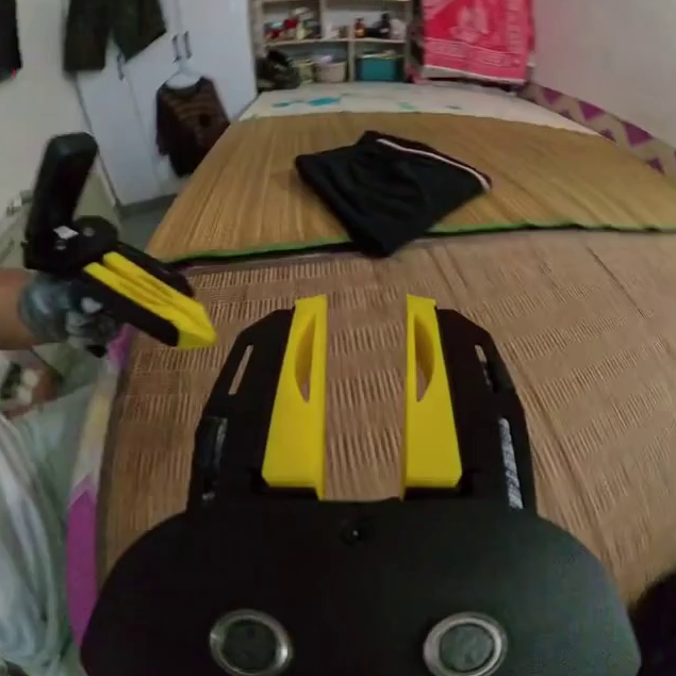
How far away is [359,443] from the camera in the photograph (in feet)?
0.888

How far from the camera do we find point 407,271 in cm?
41.3

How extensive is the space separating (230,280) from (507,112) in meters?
1.715

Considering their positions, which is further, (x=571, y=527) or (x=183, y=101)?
(x=183, y=101)

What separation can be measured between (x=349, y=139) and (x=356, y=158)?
0.795 ft

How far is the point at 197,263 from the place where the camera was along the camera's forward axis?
44.2cm

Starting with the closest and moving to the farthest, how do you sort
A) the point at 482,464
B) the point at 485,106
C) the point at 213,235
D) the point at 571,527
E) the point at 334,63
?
the point at 482,464
the point at 571,527
the point at 213,235
the point at 485,106
the point at 334,63

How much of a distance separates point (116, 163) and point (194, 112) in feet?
2.789

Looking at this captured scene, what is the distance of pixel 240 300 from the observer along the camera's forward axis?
38.9cm

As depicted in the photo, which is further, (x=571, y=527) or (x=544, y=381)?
(x=544, y=381)

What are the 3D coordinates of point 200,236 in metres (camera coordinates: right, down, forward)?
(-0.247, -0.172, 0.486)

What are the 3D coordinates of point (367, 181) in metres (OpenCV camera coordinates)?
(0.054, -0.304, 0.535)

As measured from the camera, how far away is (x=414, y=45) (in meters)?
1.557

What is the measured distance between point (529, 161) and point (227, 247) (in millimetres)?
882

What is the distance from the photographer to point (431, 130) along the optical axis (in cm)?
85.2

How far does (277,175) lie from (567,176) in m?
0.831

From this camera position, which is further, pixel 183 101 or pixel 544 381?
pixel 183 101

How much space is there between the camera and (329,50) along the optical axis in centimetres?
171.3

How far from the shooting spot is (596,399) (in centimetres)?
27.2

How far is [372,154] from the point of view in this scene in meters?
0.611

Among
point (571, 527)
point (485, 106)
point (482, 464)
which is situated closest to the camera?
point (482, 464)

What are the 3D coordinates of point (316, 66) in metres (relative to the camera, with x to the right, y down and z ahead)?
(-0.231, -2.145, 1.789)

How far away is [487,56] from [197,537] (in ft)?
9.138
